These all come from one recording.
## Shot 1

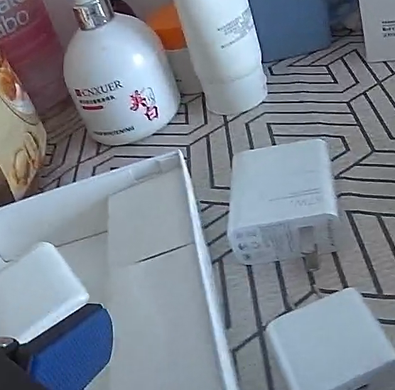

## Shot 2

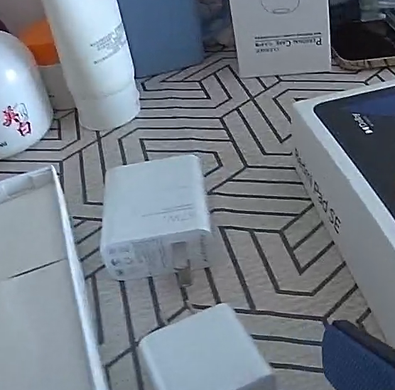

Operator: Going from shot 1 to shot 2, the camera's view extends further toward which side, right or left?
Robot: right
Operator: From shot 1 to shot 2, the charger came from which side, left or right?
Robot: right
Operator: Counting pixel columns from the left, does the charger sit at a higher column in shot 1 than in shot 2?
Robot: yes
